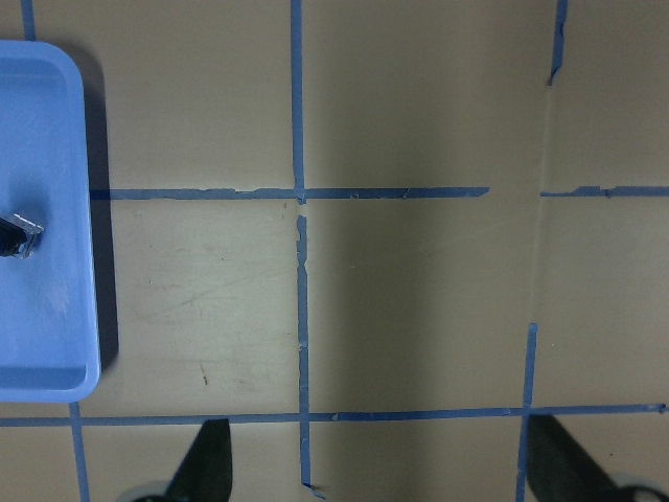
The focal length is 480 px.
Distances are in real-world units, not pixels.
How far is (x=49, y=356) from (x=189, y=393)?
0.145m

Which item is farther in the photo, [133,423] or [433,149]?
[133,423]

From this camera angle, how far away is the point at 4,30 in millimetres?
431

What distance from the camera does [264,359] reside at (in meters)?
0.503

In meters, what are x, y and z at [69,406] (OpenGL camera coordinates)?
(-0.280, -0.160, -0.505)

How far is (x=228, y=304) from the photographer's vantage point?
48.9cm

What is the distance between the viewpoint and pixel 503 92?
45.7cm

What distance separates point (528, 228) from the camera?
48.5 centimetres

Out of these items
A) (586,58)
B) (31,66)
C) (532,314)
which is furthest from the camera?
(532,314)

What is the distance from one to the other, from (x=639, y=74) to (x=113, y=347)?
581 mm

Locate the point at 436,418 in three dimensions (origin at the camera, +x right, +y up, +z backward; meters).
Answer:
(0.107, -0.179, -0.524)

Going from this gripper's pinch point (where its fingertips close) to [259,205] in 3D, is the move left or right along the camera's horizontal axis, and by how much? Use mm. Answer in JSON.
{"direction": "left", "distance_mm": 88}

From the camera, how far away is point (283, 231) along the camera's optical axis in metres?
0.477

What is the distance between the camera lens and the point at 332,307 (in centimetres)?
49.4

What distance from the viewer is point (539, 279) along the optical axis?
49.6 centimetres

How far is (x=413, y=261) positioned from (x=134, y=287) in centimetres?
28.0

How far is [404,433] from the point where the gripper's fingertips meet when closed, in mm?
395

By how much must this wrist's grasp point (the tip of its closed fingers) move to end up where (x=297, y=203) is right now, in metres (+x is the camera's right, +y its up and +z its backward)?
(-0.051, 0.106, -0.311)

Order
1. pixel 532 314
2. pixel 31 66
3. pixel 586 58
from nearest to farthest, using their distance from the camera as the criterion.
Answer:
pixel 31 66 → pixel 586 58 → pixel 532 314

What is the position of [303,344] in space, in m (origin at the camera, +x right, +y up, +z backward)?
(-0.035, -0.095, -0.501)

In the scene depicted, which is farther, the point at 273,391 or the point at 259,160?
the point at 273,391

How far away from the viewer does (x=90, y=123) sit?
1.474 ft

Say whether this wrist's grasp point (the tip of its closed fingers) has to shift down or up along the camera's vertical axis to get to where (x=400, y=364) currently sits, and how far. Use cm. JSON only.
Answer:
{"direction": "down", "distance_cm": 6.0}

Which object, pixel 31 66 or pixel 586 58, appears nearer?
pixel 31 66

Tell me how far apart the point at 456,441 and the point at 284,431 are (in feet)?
0.614

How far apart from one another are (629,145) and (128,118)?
0.481 meters

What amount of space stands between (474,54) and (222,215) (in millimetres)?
282
